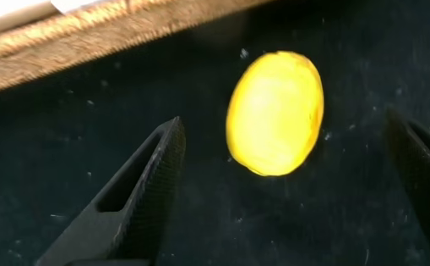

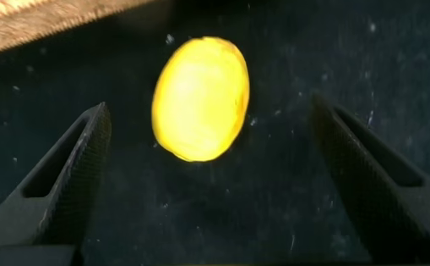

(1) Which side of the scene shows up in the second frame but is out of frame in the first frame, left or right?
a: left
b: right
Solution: b
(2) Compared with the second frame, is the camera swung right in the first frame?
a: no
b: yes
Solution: a
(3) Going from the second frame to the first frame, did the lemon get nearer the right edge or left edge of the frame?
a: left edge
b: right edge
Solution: b
